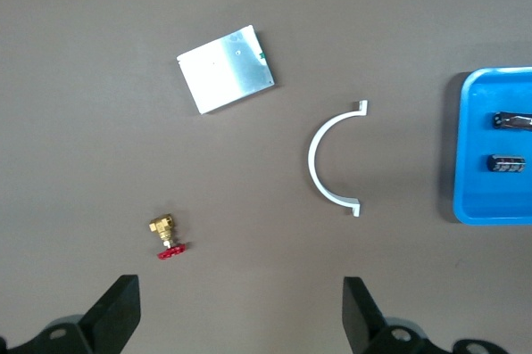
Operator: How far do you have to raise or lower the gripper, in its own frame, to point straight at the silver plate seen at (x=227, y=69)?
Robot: It's 18.0 cm up in the gripper's frame.
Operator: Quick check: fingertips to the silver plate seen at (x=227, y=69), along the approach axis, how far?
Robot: About 40.5 cm along the axis.
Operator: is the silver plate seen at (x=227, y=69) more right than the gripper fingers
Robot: No.
